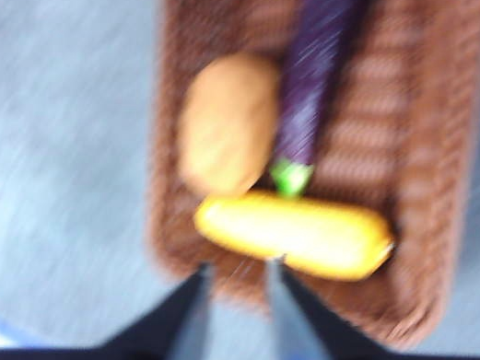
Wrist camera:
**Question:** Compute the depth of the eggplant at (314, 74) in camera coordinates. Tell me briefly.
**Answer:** Maybe 0.259 m.

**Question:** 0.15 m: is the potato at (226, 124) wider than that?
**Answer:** Nope

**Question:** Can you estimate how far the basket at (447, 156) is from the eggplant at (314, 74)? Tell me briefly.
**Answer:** roughly 0.095 m

